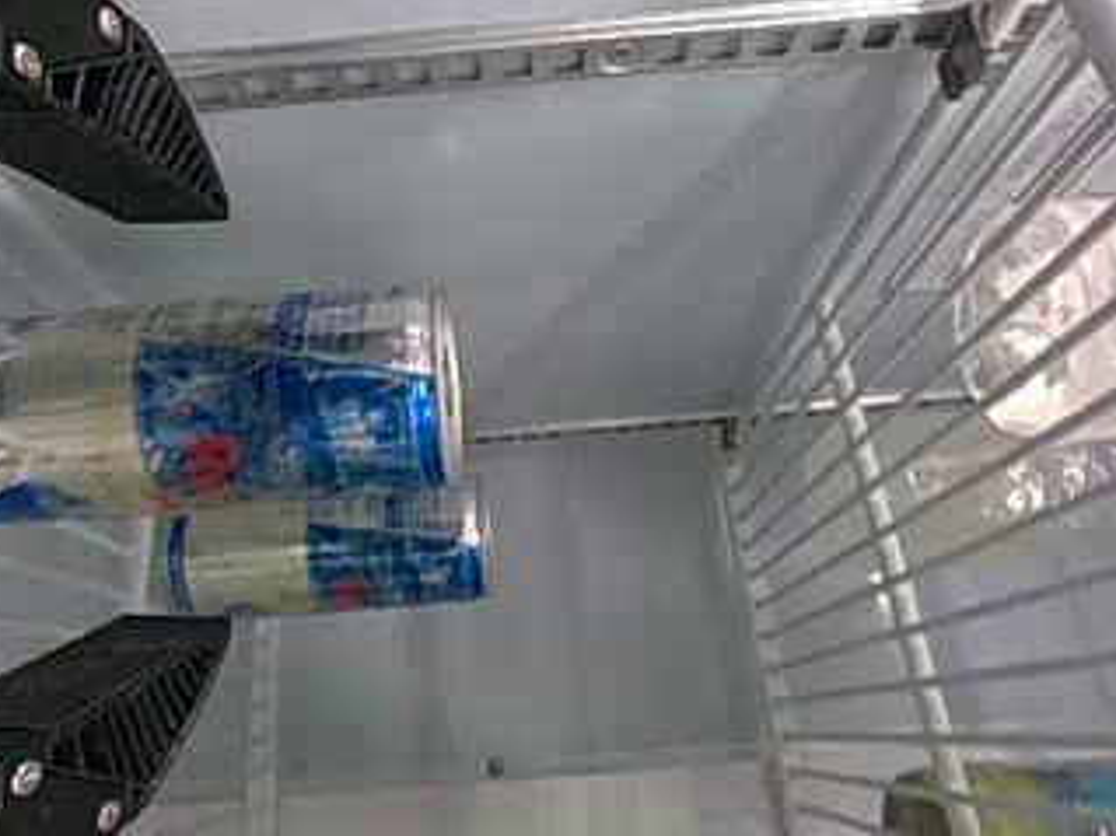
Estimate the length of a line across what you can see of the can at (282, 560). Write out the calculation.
Actual size ≈ 13.2 cm
Endpoints: (152, 575), (486, 539)
Size in the image = √((486 − 152)² + (575 − 539)²) = 336 px
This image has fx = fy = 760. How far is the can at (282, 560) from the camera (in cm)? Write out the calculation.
Distance from the camera = focal length × actual size ÷ size in the image = 760 × 13.2 ÷ 336 = 29.9 cm
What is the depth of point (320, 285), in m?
0.298
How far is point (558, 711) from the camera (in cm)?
42.9
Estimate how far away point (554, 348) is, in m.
0.364
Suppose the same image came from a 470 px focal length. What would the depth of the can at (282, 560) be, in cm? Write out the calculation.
Distance from the camera = focal length × actual size ÷ size in the image = 470 × 13.2 ÷ 336 = 18.5 cm
